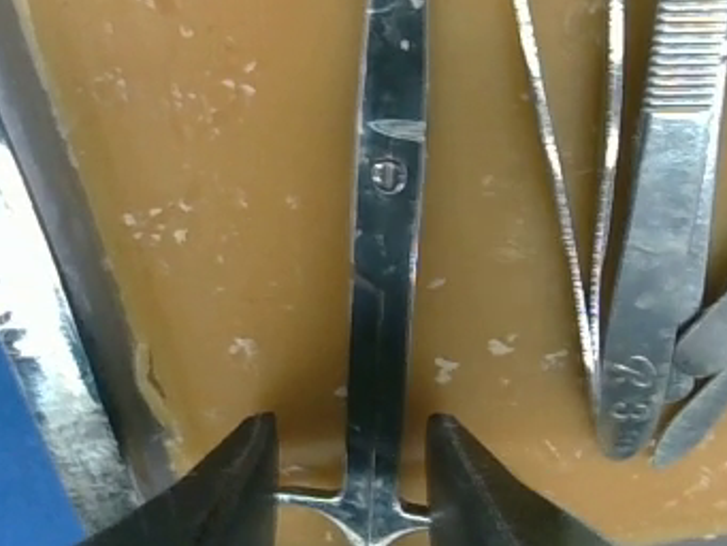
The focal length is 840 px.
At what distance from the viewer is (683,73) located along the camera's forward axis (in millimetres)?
116

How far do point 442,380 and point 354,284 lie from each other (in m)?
0.025

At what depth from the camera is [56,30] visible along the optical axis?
0.117 m

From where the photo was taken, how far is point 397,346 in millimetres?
139

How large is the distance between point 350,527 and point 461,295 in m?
0.051

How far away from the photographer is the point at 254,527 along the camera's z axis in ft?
0.345

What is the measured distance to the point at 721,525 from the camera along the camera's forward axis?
159 mm

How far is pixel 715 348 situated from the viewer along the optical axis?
13.8 centimetres

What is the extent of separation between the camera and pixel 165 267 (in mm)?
134

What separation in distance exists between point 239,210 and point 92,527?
6.5 centimetres

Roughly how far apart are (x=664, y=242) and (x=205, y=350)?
0.248 feet

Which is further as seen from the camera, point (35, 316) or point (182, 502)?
point (35, 316)

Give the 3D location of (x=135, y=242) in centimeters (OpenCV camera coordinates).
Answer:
(-3.6, -0.5, 13.1)

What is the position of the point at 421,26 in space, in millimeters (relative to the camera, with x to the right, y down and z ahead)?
(8, -33, 117)

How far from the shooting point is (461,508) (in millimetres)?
97

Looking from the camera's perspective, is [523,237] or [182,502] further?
[523,237]

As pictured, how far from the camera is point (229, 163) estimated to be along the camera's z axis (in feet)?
0.415

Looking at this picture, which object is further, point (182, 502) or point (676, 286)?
point (676, 286)

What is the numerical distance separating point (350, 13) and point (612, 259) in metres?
0.055

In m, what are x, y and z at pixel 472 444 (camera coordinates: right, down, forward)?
(0.016, 0.026, 0.124)

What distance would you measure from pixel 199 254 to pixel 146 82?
0.028 m
